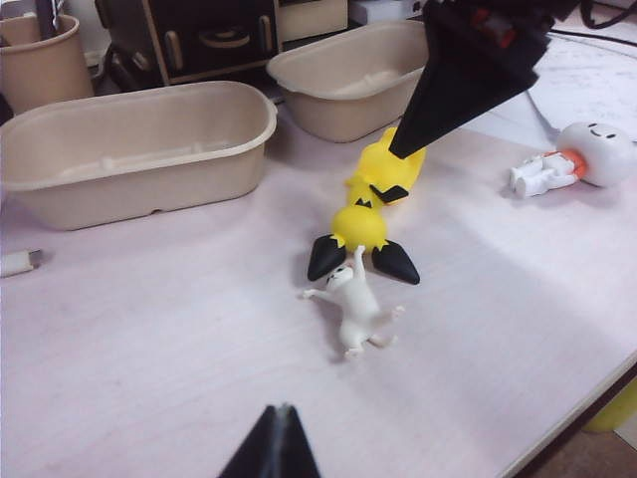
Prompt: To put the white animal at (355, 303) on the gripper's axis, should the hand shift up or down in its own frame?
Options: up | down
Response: down

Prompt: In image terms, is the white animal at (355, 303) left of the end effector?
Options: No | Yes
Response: No

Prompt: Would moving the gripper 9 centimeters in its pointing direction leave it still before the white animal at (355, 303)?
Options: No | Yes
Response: Yes

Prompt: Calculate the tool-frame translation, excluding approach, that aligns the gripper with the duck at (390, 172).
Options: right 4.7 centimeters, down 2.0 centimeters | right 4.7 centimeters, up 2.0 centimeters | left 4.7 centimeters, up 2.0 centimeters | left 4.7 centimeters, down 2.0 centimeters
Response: right 4.7 centimeters, down 2.0 centimeters

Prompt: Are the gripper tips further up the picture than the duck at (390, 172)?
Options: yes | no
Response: no

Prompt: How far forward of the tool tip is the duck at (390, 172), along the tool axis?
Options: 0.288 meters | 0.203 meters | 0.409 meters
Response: 0.203 meters

